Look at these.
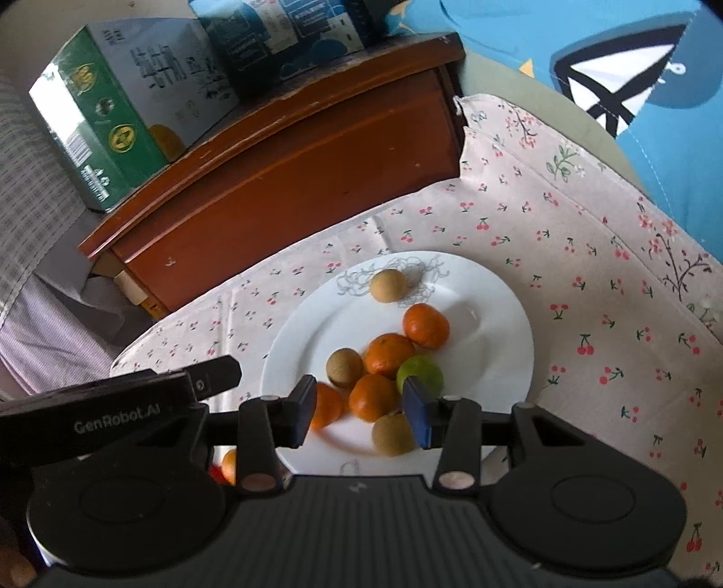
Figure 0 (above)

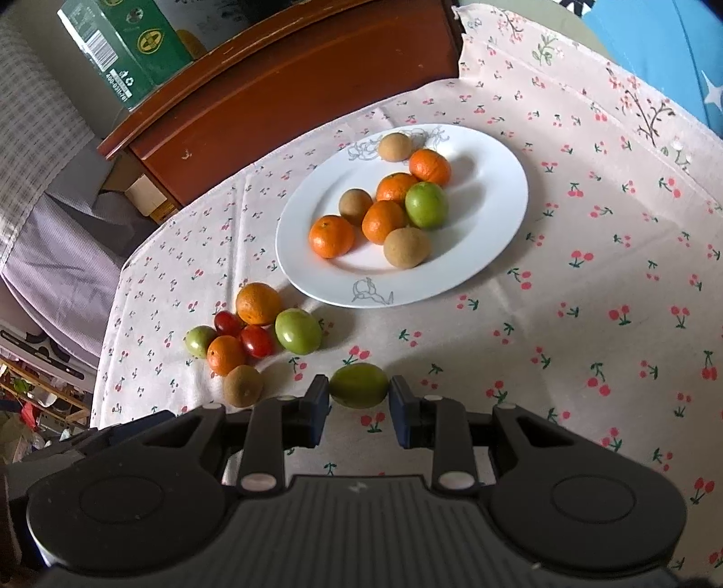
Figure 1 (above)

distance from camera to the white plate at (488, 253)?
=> about 7.5 inches
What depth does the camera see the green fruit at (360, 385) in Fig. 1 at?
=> about 5.5 inches
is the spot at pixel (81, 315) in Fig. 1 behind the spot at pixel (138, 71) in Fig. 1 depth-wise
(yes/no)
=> yes
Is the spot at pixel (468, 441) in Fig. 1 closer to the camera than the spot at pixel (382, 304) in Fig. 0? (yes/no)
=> yes
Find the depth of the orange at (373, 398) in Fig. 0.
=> about 7.9 inches
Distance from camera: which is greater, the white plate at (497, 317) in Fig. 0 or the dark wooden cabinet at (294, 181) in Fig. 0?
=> the dark wooden cabinet
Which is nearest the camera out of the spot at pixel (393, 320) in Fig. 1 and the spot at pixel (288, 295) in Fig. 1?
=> the spot at pixel (393, 320) in Fig. 1
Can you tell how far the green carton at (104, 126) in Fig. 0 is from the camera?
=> about 9.2 inches
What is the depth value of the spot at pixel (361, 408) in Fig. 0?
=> about 8.0 inches
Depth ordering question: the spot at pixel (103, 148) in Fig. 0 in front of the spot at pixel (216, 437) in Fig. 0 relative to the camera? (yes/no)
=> no
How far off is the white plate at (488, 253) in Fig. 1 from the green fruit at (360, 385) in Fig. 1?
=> about 4.5 inches
